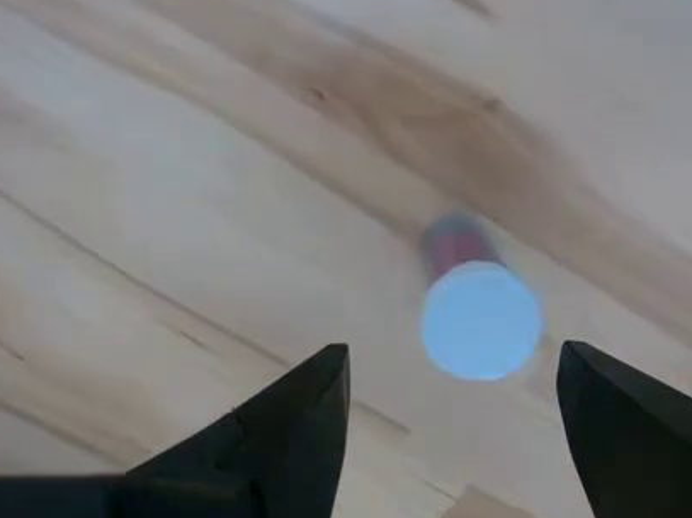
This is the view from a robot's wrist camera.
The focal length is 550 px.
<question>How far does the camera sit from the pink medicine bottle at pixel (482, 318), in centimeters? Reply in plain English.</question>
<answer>The pink medicine bottle at pixel (482, 318) appears at a camera distance of 11.9cm.</answer>
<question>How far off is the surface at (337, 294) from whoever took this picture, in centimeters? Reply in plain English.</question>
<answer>Relative to the camera, the surface at (337, 294) sits at a depth of 18.5cm.</answer>
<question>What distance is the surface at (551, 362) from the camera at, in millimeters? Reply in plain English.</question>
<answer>The depth of the surface at (551, 362) is 185mm.</answer>
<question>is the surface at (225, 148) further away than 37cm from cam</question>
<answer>no</answer>
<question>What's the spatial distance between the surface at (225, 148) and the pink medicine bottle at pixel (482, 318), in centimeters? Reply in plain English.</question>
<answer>Measured point to point, the surface at (225, 148) and the pink medicine bottle at pixel (482, 318) are 9.8cm apart.</answer>
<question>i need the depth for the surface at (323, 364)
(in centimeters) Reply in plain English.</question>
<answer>From the lens, the surface at (323, 364) is about 9.5cm away.</answer>
